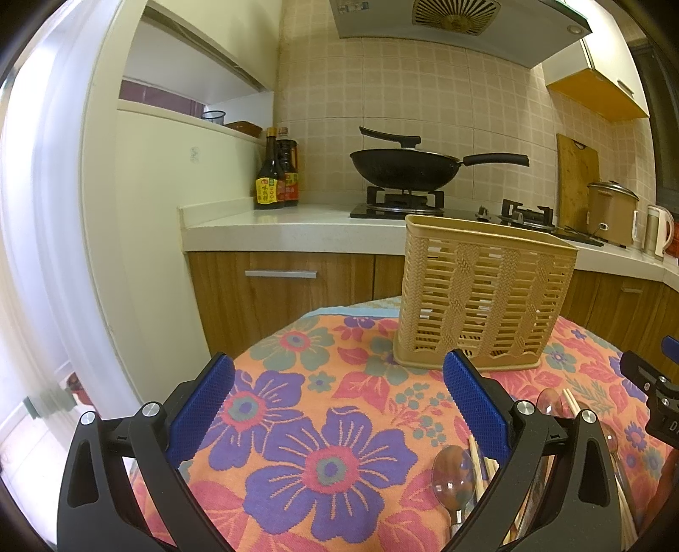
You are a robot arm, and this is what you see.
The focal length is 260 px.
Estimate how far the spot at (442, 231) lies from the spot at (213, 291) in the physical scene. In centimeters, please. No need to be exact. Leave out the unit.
49
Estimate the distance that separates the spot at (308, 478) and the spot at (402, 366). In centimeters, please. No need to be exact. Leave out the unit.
15
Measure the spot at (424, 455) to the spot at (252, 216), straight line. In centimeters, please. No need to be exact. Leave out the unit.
59
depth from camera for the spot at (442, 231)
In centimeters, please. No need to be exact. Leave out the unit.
20
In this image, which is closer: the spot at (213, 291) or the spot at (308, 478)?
spot at (308, 478)
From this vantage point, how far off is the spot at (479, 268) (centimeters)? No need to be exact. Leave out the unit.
21
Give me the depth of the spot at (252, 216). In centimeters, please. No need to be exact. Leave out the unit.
60
